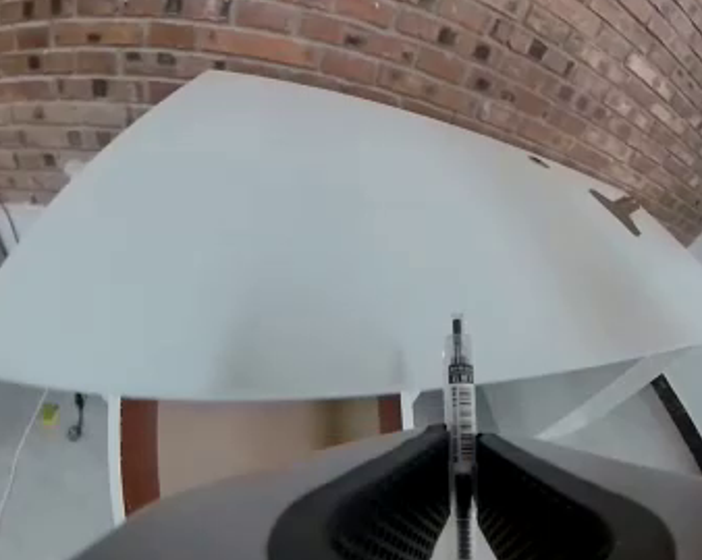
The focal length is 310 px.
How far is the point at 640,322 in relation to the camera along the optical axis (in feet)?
0.885

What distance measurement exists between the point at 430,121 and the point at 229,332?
623 millimetres

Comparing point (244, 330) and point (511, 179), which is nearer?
point (244, 330)

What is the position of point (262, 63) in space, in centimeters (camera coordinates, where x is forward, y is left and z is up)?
(58.6, 20.2, 42.8)

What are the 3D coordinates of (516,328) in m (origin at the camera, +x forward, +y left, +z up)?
(0.235, -0.135, -0.042)

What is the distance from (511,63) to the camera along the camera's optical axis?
0.552 metres

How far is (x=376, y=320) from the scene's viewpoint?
220 mm

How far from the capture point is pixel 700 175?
2.266 feet

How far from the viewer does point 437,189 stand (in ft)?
1.269

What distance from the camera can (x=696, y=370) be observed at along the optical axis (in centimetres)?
87.7

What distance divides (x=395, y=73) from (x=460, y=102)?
0.528 feet

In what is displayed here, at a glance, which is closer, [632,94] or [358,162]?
[358,162]

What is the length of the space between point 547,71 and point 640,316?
0.620 m

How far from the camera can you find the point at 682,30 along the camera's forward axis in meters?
0.383

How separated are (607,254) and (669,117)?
0.742 meters

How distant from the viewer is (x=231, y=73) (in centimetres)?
56.5

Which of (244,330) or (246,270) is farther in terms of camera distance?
(246,270)

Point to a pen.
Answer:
(460, 378)
